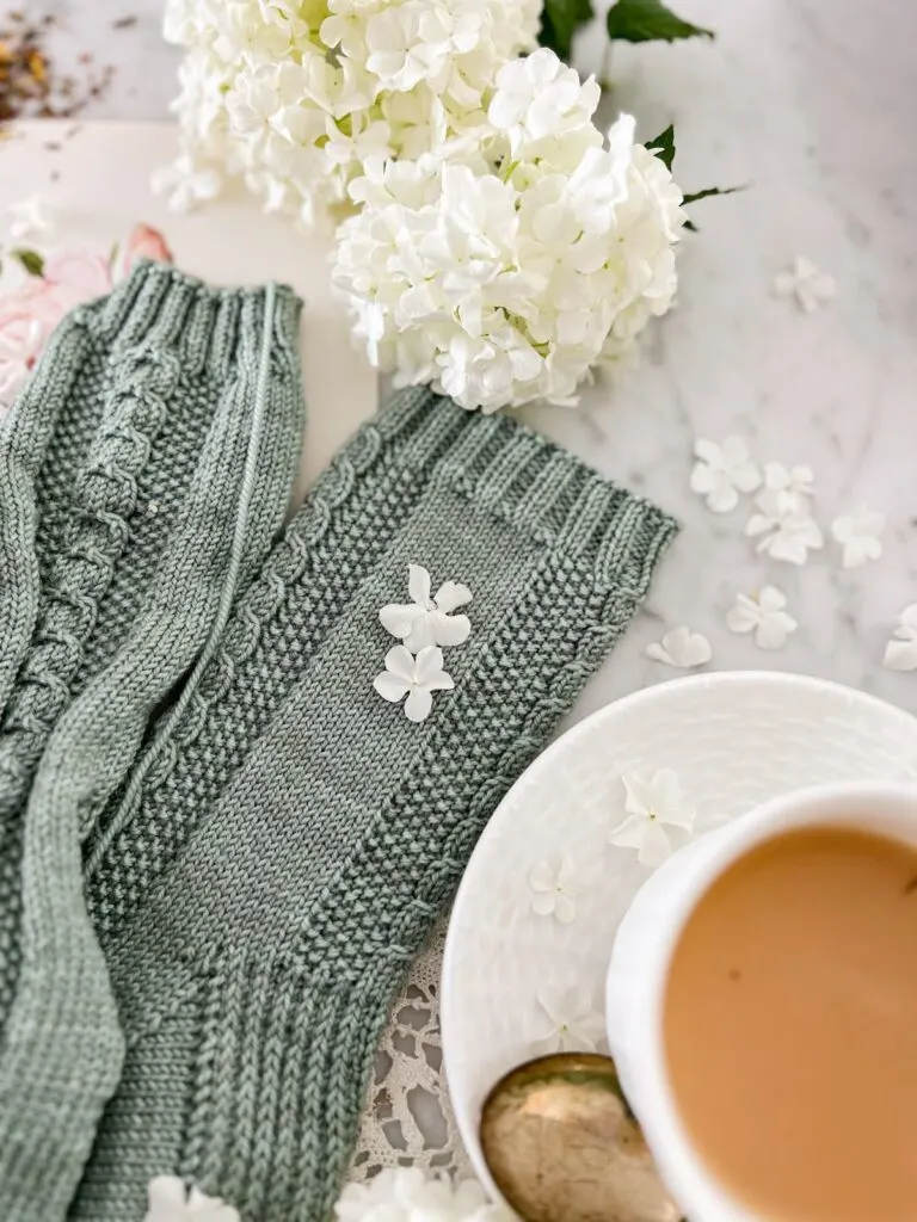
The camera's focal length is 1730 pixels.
Does the hydrangea flower cluster seen at (512, 247) measure wider than 200 millimeters across?

No.

Does the white flower on sock seen at (428, 613) measure wider than 38 millimeters across?

No.

How far is the hydrangea flower cluster seen at (512, 247) from where the picture was taken? A rough figure will do. Reply in plain English.

The z-distance from the camera to the hydrangea flower cluster seen at (512, 247) is 457 millimeters.

